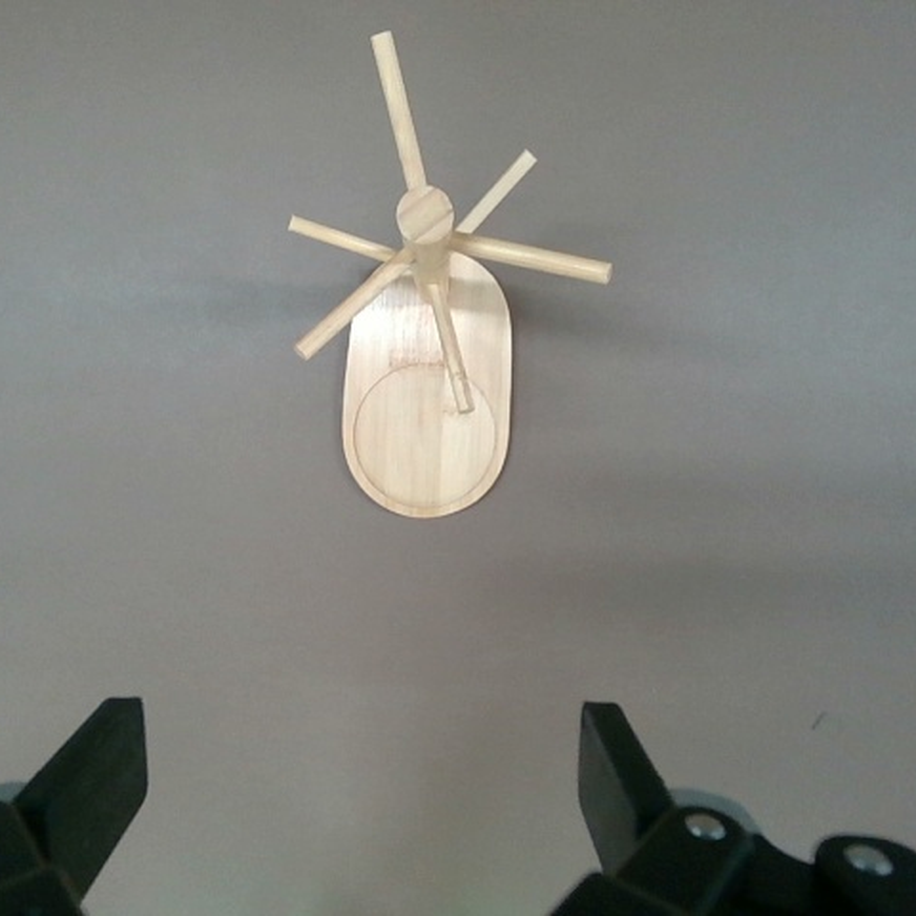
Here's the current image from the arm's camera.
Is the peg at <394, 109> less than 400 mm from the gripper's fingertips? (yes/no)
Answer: Yes
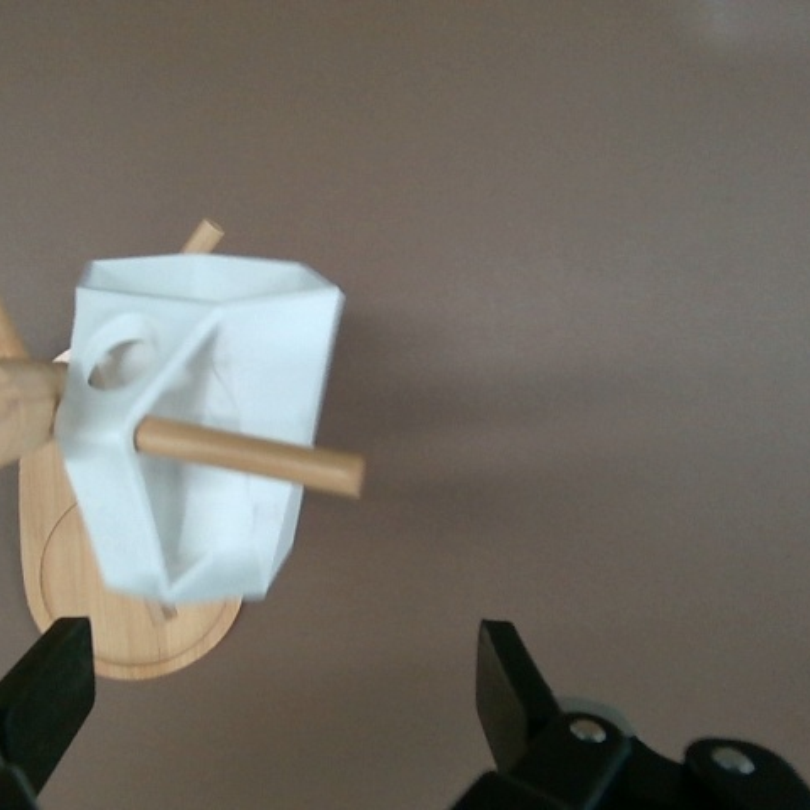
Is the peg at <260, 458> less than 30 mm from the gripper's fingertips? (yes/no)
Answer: No
